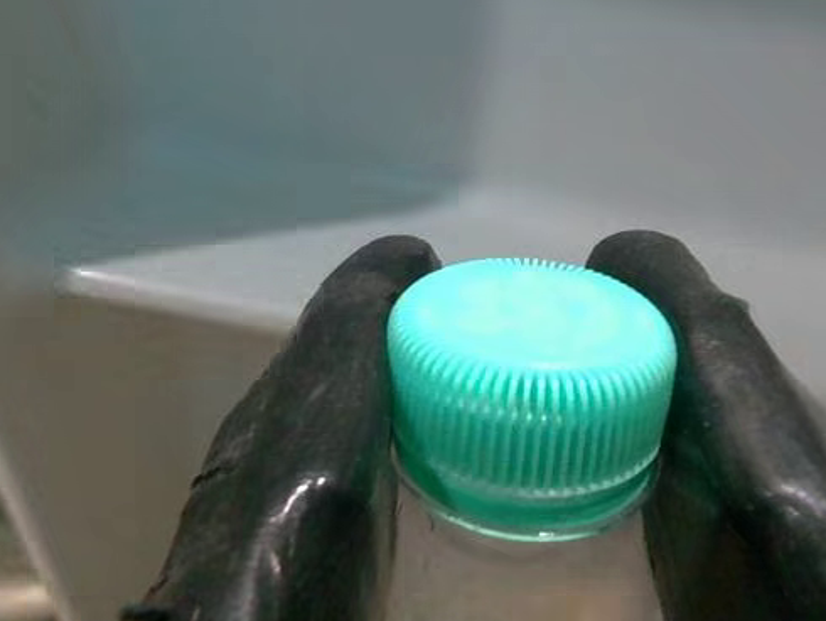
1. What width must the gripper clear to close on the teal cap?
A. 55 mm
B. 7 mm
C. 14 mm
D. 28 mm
D. 28 mm
